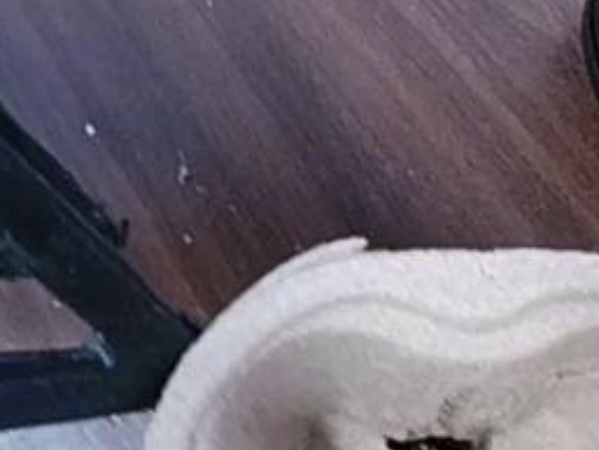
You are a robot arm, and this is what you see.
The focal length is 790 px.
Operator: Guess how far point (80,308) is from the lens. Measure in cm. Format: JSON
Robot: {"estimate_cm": 11.2}
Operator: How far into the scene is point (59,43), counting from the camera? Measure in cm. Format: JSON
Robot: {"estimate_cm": 26.1}
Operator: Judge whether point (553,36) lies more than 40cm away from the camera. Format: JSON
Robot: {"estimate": false}
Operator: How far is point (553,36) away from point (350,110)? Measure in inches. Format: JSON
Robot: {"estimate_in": 3.0}
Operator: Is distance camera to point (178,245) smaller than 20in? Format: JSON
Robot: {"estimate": true}
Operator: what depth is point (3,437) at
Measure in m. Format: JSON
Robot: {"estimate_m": 0.222}
